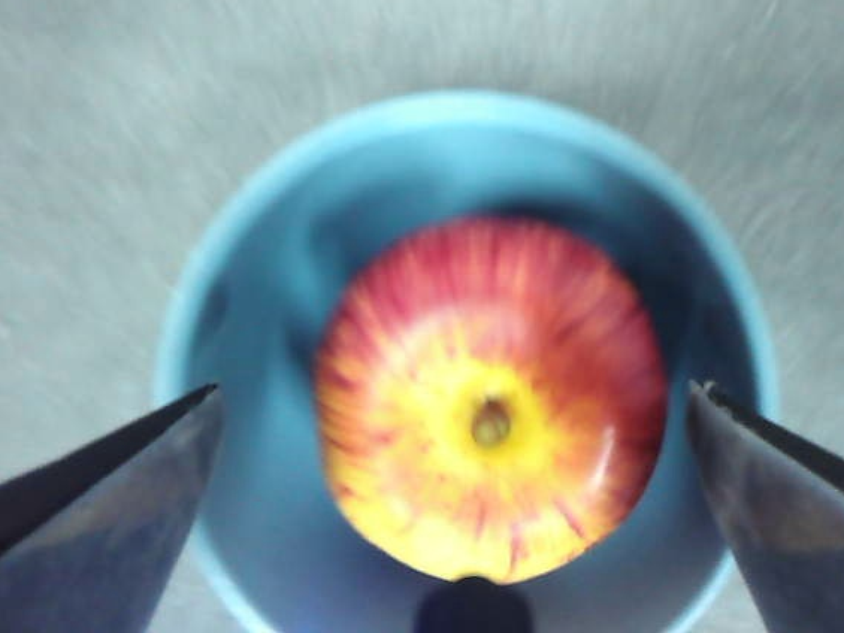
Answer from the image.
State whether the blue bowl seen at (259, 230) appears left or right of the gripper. left
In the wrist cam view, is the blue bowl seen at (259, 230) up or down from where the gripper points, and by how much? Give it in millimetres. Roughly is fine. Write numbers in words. twenty-nine millimetres up
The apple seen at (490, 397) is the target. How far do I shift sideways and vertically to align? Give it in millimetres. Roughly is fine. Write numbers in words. five millimetres to the right / six millimetres up
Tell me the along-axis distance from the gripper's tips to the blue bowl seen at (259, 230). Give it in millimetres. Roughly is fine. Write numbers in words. twenty millimetres
